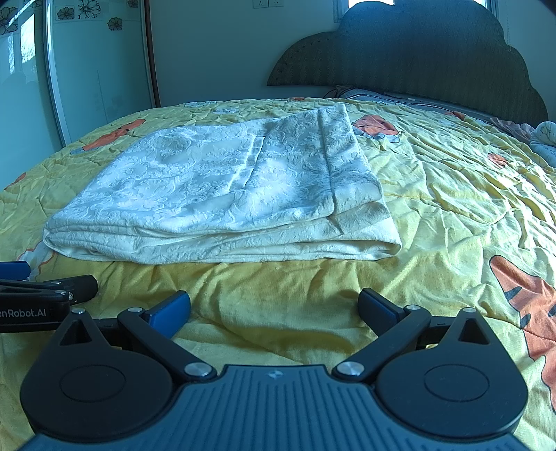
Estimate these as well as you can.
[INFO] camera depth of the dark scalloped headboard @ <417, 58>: 1027 mm.
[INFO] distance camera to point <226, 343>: 124 mm.
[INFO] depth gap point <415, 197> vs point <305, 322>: 99 mm.
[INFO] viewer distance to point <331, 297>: 144 mm.
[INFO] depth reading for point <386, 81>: 1151 mm.
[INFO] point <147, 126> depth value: 521 mm.
